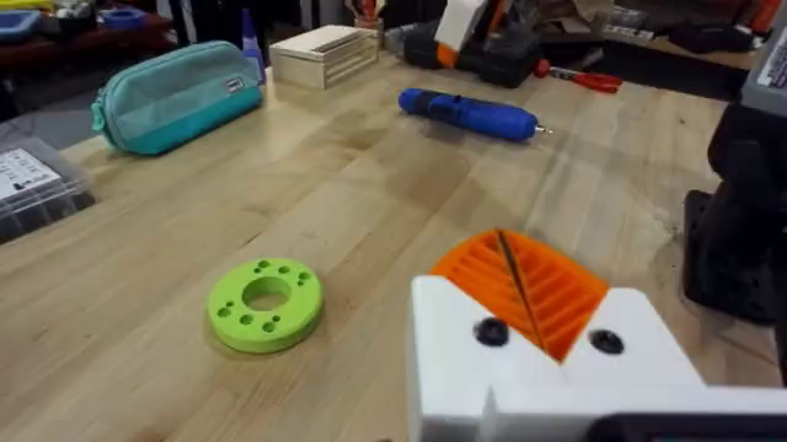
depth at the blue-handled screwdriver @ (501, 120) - 62 centimetres
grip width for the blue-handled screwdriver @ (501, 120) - 4 centimetres
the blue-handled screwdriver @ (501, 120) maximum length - 23 centimetres
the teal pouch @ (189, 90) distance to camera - 59 centimetres
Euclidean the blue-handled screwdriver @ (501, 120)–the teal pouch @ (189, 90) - 42 centimetres
